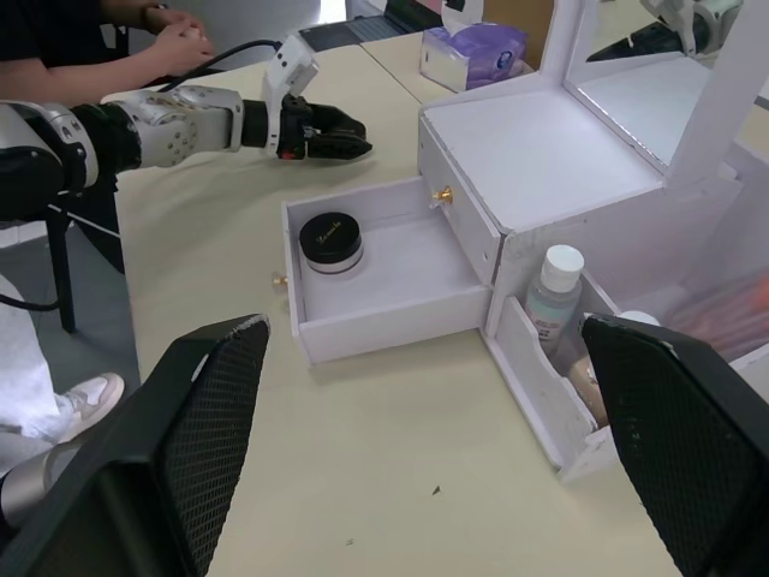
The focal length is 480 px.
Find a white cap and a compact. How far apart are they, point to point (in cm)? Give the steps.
White cap: pixel (565, 261), depth ≈ 27.4 cm
Compact: pixel (329, 239), depth ≈ 40.0 cm
Gap across the image ≈ 15.3 cm
Depth gap = 40.0 - 27.4 = 12.6 cm
Straight-line distance = sqrt(gap across the image^2 + depth gap^2) = sqrt(15.3^2 + 12.6^2) = 19.8 cm
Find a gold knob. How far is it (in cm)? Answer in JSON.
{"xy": [447, 195], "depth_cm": 34.6}
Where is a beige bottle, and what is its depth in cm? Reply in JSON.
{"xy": [580, 375], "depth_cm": 28.2}
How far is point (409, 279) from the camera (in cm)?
41.1
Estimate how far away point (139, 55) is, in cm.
83.6
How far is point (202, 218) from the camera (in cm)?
47.2
